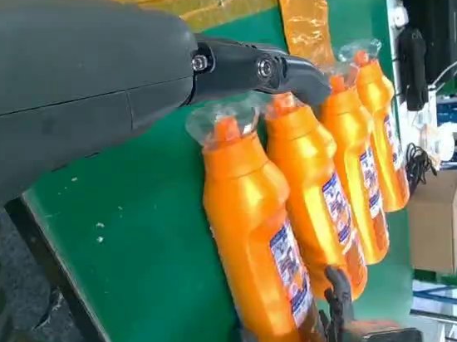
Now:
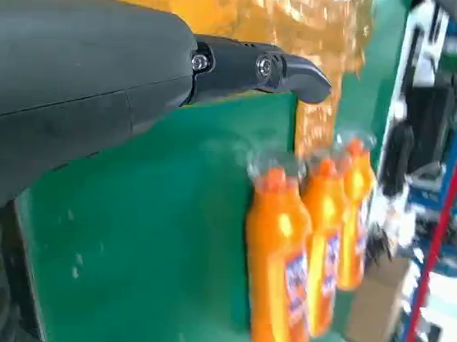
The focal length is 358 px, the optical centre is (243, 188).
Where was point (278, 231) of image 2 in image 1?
[302, 155]
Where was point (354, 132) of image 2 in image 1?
[355, 44]
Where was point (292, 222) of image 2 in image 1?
[314, 144]
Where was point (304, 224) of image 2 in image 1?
[328, 145]
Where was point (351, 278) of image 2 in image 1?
[397, 195]
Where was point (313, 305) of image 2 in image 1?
[364, 229]
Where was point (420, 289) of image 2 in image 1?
out of view
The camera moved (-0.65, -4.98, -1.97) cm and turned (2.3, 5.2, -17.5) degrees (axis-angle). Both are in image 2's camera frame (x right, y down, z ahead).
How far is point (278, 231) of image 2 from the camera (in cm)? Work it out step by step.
In image 1: (302, 155)
Lens distortion: small
With the camera's turn undone = (302, 155) rotated by (-2.3, -5.2, 17.5) degrees = (274, 184)
Parallax in y = 184 - 231 = -47 px
Pixels from centre = 184 - 188 = -4 px
Depth = (focal length * move down - pixels from centre * move ahead) / parallax = (358 * (-4.98) - (-4) * (-1.97)) / (-47) = (-1782.84 - 7.88) / (-47) = -1790.72 / (-47) = 38.1 cm
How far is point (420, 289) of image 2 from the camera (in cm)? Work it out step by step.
In image 1: out of view, so can't triangulate
Estimated depth ≈ 202.7 cm
